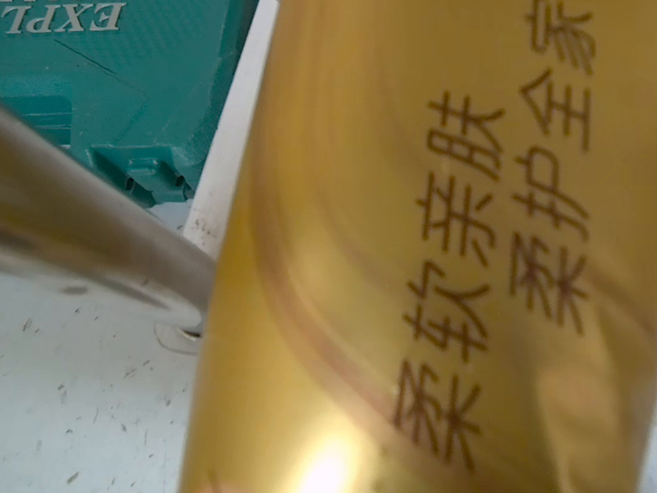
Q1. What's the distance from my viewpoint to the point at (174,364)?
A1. 23.4cm

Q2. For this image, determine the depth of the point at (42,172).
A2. 8.0cm

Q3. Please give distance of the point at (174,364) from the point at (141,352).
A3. 1.9cm

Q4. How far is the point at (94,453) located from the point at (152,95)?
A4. 16.6cm

